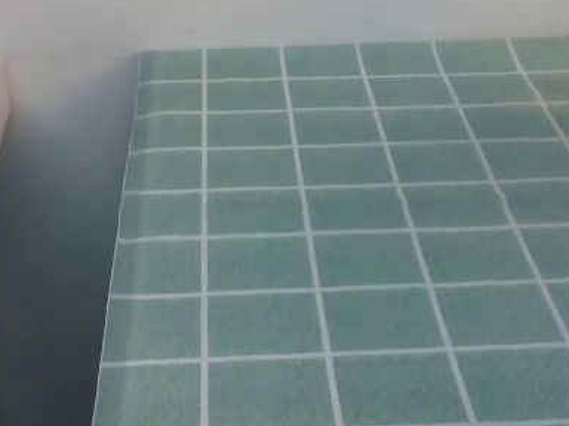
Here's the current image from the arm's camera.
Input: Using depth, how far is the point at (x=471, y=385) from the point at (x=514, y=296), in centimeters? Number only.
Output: 6.1
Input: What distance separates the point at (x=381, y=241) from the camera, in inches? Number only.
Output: 16.8
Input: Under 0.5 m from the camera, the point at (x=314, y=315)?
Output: yes
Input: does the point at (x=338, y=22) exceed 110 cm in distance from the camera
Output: no
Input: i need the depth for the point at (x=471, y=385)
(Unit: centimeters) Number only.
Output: 34.8
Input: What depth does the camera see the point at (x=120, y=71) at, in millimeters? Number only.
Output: 611
